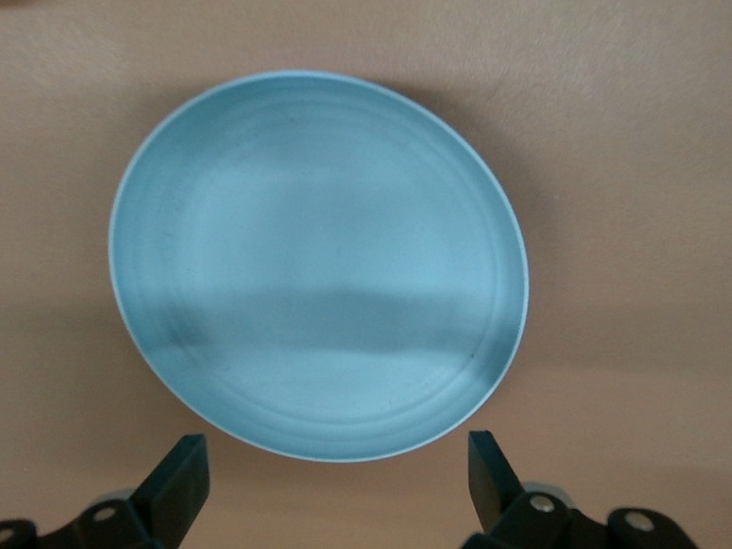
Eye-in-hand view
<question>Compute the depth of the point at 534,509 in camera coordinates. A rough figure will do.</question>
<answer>~10 cm</answer>
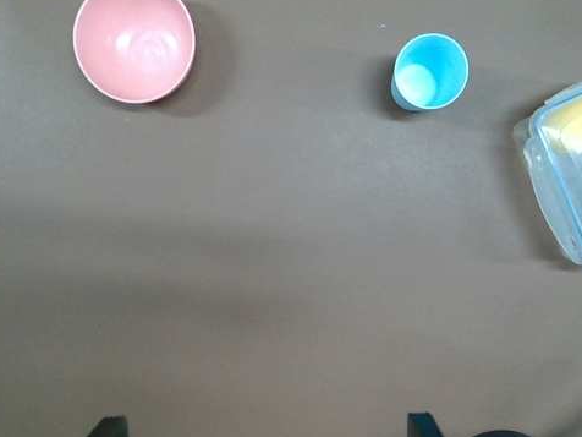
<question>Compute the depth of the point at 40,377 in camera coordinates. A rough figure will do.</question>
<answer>~62 cm</answer>
